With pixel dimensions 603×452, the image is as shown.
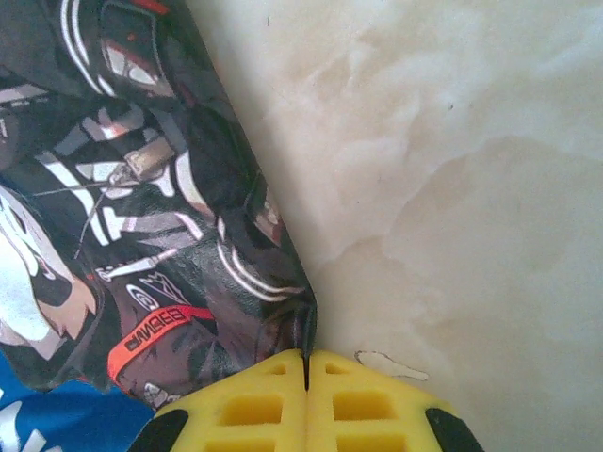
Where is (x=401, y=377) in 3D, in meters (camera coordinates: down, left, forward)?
(0.034, -0.023, 0.086)

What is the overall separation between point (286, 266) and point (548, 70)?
66mm

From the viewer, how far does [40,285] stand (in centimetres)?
12.4

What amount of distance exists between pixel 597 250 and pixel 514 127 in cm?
2.7

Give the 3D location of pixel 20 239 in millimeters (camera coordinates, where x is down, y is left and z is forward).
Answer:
(3, 93, 121)

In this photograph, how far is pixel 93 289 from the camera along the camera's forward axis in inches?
4.42

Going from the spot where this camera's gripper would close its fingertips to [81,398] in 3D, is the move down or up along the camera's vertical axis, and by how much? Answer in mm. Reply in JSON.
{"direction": "down", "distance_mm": 22}

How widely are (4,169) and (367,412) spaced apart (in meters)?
0.12

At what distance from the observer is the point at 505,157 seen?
0.232 feet

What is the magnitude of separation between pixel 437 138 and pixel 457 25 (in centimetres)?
2.2

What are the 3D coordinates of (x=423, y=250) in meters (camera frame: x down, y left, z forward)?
(0.004, -0.026, 0.080)

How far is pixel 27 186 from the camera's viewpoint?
10.7 cm

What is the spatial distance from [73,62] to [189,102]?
0.03 m

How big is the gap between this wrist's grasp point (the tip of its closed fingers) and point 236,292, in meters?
0.03

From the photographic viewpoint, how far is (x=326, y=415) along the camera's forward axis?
0.06 metres

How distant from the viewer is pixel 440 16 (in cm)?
7.3

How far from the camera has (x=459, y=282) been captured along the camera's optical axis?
0.08m

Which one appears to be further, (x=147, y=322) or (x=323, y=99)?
(x=147, y=322)

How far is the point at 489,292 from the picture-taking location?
2.94 inches

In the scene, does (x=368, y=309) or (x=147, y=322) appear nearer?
(x=368, y=309)

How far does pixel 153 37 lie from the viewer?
8.6 cm

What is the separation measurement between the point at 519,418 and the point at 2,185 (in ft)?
0.49

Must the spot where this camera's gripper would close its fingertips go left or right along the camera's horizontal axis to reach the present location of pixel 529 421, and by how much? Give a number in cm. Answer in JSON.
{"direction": "right", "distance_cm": 4.5}

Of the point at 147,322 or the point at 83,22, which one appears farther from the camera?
the point at 147,322

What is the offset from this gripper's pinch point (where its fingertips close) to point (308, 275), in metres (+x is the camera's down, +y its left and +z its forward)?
(-0.024, -0.001, 0.001)
